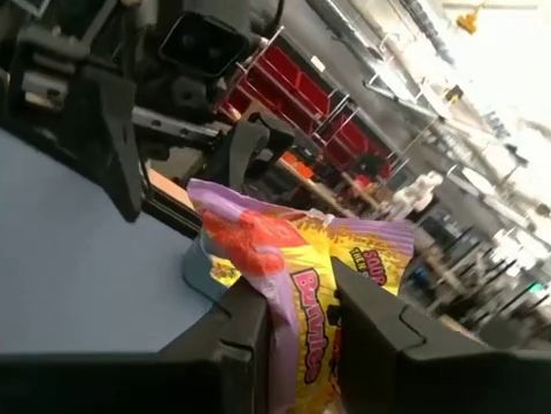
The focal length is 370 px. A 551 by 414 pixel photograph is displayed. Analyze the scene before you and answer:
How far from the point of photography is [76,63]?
19.6cm

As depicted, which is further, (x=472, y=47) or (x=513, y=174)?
(x=513, y=174)

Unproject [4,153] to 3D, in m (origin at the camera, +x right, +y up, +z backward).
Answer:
(-0.341, 0.067, -0.448)

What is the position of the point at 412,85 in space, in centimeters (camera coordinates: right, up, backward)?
(168.8, 149.6, -464.7)

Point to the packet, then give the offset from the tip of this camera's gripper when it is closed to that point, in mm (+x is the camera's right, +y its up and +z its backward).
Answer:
(281, 248), offset (-5, 9, 20)

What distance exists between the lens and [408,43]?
4450 millimetres

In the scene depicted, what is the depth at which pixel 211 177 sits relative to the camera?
0.248 metres

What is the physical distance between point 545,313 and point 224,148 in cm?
561.7

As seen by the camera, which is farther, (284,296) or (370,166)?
(370,166)

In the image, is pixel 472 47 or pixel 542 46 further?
pixel 472 47

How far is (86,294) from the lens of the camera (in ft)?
1.229

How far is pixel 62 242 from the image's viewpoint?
1.336ft

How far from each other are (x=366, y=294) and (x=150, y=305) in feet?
1.318

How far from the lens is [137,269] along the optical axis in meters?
0.467

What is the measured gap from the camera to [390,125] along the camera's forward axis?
4.776 meters

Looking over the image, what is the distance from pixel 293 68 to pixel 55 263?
399.2cm

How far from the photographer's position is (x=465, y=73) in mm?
4299

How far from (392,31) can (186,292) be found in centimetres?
470.3
